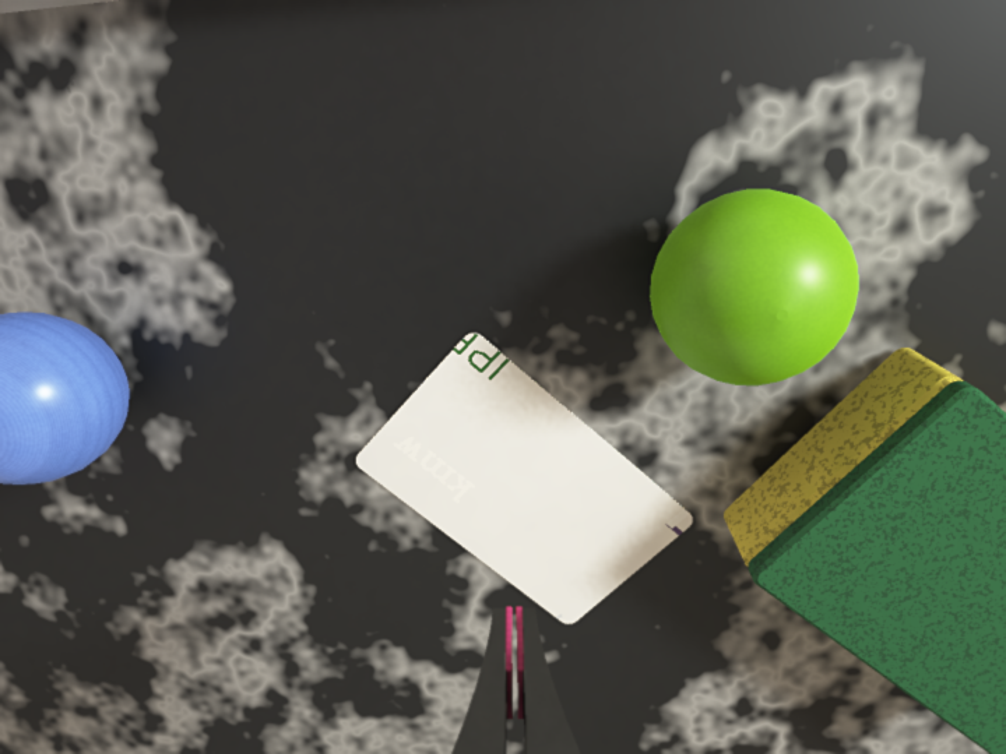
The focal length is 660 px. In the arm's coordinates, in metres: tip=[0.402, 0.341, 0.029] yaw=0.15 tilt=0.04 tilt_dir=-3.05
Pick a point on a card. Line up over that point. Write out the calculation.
Card: pixel (521, 482)
Where the gripper would land: (523, 453)
Gap right in the picture ≈ -0.001 m
Gap up in the picture ≈ -0.010 m
Picture right, in the arm's axes = (cos(yaw), sin(yaw)) = (cos(0.15), sin(0.15)) = (0.989, 0.149)
Picture up, in the arm's axes = (-sin(yaw), cos(yaw)) = (-0.149, 0.989)
Move = gap right × picture right + gap up × picture up = -0.001 × (0.989, 0.149) + (-0.010) × (-0.149, 0.989) = (0.001, -0.010) m
Goal = tip + move = (0.402, 0.341) + (0.001, -0.010) = (0.403, 0.331) m
Length of the move = √(0.001² + (-0.010)²) = 0.010 m
Lined up to begin with (within 0.02 m)? 0.010 < 0.02, so yes
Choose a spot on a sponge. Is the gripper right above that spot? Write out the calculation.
Sponge: pixel (897, 538)
Where the gripper would land: (523, 453)
Gap right in the picture ≈ 0.089 m
Gap up in the picture ≈ -0.006 m
Picture right, in the arm's axes = (cos(yaw), sin(yaw)) = (cos(0.15), sin(0.15)) = (0.989, 0.149)
Picture up, in the arm's axes = (-sin(yaw), cos(yaw)) = (-0.149, 0.989)
Move = gap right × picture right + gap up × picture up = 0.089 × (0.989, 0.149) + (-0.006) × (-0.149, 0.989) = (0.089, 0.007) m
Goal = tip + move = (0.402, 0.341) + (0.089, 0.007) = (0.491, 0.348) m
Length of the move = √(0.089² + 0.007²) = 0.089 m
Lined up (within 0.02 m)? 0.089 ≥ 0.02, so no
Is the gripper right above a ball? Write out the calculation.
Ball: pixel (755, 286)
Where the gripper would land: (523, 453)
Gap right in the picture ≈ 0.046 m
Gap up in the picture ≈ 0.057 m
Picture right, in the arm's axes = (cos(yaw), sin(yaw)) = (cos(0.15), sin(0.15)) = (0.989, 0.149)
Picture up, in the arm's axes = (-sin(yaw), cos(yaw)) = (-0.149, 0.989)
Move = gap right × picture right + gap up × picture up = 0.046 × (0.989, 0.149) + 0.057 × (-0.149, 0.989) = (0.037, 0.063) m
Goal = tip + move = (0.402, 0.341) + (0.037, 0.063) = (0.439, 0.404) m
Length of the move = √(0.037² + 0.063²) = 0.073 m
Lined up (within 0.02 m)? 0.073 ≥ 0.02, so no
